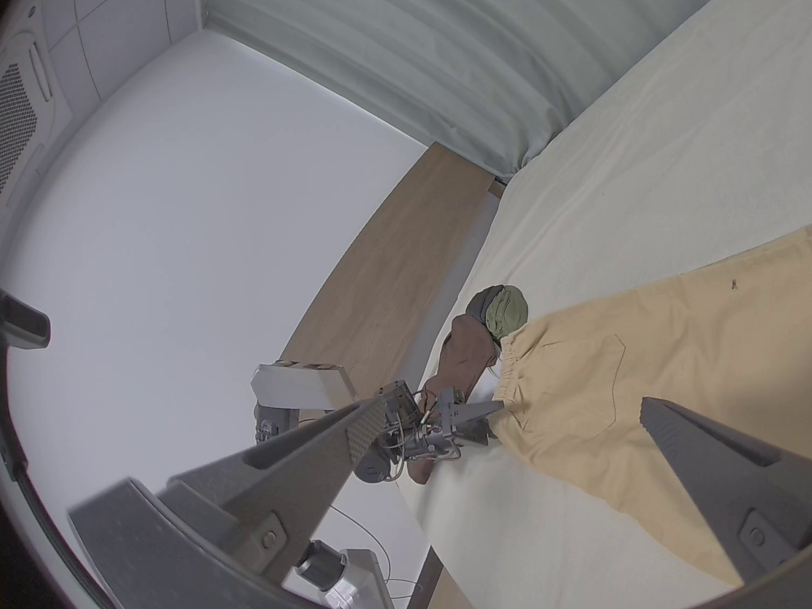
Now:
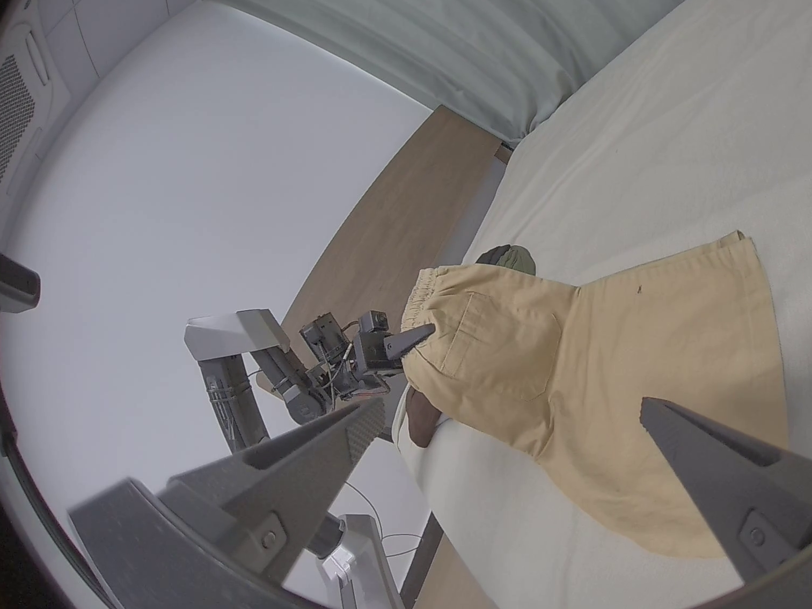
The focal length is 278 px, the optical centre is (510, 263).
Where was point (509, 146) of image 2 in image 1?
[502, 181]
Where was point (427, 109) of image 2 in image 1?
[422, 146]
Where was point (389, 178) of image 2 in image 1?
[385, 216]
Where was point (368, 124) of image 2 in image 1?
[365, 162]
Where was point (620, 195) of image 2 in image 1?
[607, 239]
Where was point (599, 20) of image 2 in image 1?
[585, 58]
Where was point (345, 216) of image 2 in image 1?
[342, 253]
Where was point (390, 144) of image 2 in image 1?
[386, 181]
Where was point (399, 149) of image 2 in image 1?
[395, 186]
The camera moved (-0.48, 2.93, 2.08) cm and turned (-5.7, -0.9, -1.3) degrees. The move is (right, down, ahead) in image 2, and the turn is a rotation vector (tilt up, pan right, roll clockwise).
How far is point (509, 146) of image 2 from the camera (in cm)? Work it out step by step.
Same point in image 1: (502, 181)
Lens distortion: small
Corrected for the turn = (502, 181) rotated by (5.7, 0.9, 1.3) degrees = (508, 150)
Disparity in y = 150 - 146 = 4 px, too small to triangulate
Depth ≈ 145.6 cm
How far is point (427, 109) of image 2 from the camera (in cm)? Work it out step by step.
Same point in image 1: (422, 146)
Lens distortion: too large to triangulate
Depth ≈ 134.2 cm
